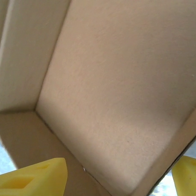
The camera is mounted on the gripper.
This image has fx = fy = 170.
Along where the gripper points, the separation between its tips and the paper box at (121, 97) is 0.06 meters.
